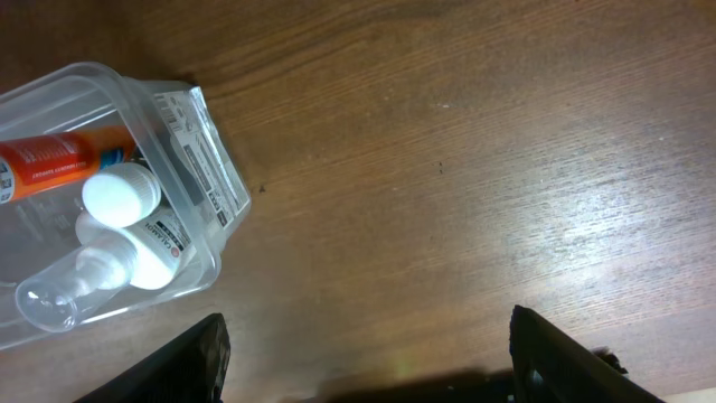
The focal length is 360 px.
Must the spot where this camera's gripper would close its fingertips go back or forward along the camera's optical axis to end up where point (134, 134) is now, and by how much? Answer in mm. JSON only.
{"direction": "forward", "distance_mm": 86}

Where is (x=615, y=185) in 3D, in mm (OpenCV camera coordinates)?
(196, -11, 270)

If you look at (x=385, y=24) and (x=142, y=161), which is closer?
(x=142, y=161)

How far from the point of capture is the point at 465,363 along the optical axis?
1.111 feet

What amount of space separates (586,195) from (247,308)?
0.992 feet

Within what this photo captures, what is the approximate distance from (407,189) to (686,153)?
0.656 feet

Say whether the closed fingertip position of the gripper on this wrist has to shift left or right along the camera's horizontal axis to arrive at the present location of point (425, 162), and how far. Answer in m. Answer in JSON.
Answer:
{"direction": "right", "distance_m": 0.054}

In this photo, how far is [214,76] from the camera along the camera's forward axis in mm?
267

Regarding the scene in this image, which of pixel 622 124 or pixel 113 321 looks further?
pixel 113 321

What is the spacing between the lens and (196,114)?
0.813 feet

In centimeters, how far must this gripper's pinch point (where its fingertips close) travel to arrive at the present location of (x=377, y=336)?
26.0

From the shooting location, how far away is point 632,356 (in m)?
0.320

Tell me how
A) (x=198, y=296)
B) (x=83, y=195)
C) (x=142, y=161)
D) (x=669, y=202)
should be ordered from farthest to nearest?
(x=198, y=296)
(x=669, y=202)
(x=142, y=161)
(x=83, y=195)

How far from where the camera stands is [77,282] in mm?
177

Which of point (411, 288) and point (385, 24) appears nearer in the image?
point (385, 24)

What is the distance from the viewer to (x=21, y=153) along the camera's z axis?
16.8 cm

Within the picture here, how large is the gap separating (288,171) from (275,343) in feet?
0.569

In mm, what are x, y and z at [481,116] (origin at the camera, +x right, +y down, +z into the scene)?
(91, -60, 261)

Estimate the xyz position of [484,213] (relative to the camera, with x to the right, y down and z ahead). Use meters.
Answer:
(0.103, 0.010, 0.286)

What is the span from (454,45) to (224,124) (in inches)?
7.00

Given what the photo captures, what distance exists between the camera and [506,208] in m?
0.283

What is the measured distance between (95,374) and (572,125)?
0.513 m

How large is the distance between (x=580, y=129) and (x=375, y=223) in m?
0.165

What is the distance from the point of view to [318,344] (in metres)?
0.346

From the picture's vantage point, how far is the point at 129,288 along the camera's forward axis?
8.77 inches

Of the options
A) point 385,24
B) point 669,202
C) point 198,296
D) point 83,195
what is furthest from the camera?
point 198,296

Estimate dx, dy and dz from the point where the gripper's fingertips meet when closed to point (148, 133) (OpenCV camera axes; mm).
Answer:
(-106, -69, 90)
